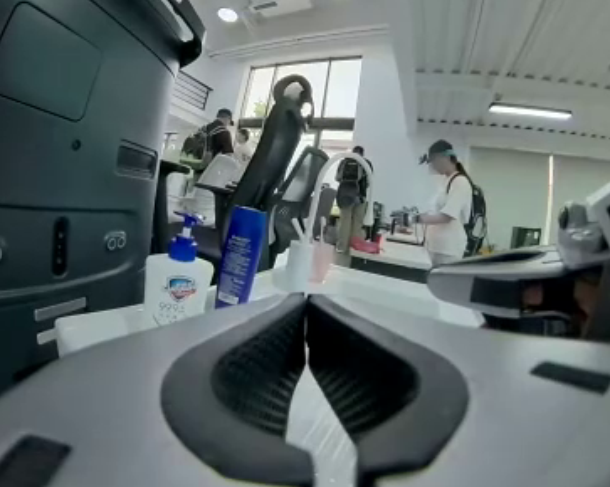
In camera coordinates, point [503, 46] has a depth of 1.72m.
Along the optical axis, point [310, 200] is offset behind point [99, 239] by 1.34m.
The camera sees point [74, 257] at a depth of 0.34m.
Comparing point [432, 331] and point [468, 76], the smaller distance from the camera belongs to point [432, 331].
